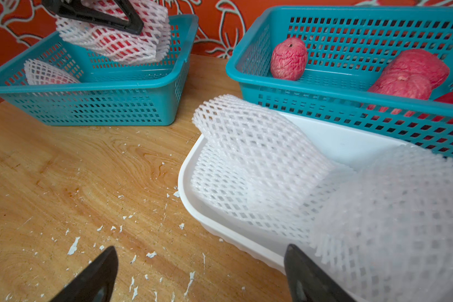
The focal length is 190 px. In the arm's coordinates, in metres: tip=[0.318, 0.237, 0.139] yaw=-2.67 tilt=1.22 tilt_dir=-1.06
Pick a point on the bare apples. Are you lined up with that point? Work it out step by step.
Bare apples: pixel (288, 60)
Spot straight below the gripper: (216, 294)
Error right in the picture: about 0.153 m
Error up in the picture: about 0.324 m
Picture right, in the arm's axes = (cos(yaw), sin(yaw)) = (cos(-2.67), sin(-2.67)) = (-0.891, -0.454)
Picture up, in the arm's axes = (-sin(yaw), cos(yaw)) = (0.454, -0.891)
Move = error right * picture right + error up * picture up = 0.153 * (-0.891, -0.454) + 0.324 * (0.454, -0.891) = (0.011, -0.358) m
Target = tip + move = (0.318, 0.237) + (0.011, -0.358) = (0.329, -0.121) m
Length of the move = sqrt(0.011^2 + (-0.358)^2) = 0.358 m
Lined up (within 0.02 m)? 0.358 >= 0.02, so no
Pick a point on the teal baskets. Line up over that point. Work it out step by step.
Teal baskets: pixel (114, 105)
Spot straight below the gripper: (216, 294)
Error right in the picture: about -0.155 m
Error up in the picture: about 0.229 m
Picture right, in the arm's axes = (cos(yaw), sin(yaw)) = (cos(-2.67), sin(-2.67)) = (-0.891, -0.454)
Picture up, in the arm's axes = (-sin(yaw), cos(yaw)) = (0.454, -0.891)
Move = error right * picture right + error up * picture up = -0.155 * (-0.891, -0.454) + 0.229 * (0.454, -0.891) = (0.242, -0.134) m
Target = tip + move = (0.318, 0.237) + (0.242, -0.134) = (0.560, 0.103) m
Length of the move = sqrt(0.242^2 + (-0.134)^2) = 0.277 m
Already lined up (within 0.02 m)? 0.277 >= 0.02, so no
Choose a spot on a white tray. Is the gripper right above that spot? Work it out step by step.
White tray: pixel (343, 143)
Spot straight below the gripper: (216, 294)
Error right in the picture: about 0.159 m
Error up in the picture: about 0.128 m
Picture right, in the arm's axes = (cos(yaw), sin(yaw)) = (cos(-2.67), sin(-2.67)) = (-0.891, -0.454)
Picture up, in the arm's axes = (-sin(yaw), cos(yaw)) = (0.454, -0.891)
Move = error right * picture right + error up * picture up = 0.159 * (-0.891, -0.454) + 0.128 * (0.454, -0.891) = (-0.084, -0.186) m
Target = tip + move = (0.318, 0.237) + (-0.084, -0.186) = (0.234, 0.051) m
Length of the move = sqrt((-0.084)^2 + (-0.186)^2) = 0.204 m
Lined up (within 0.02 m)? 0.204 >= 0.02, so no
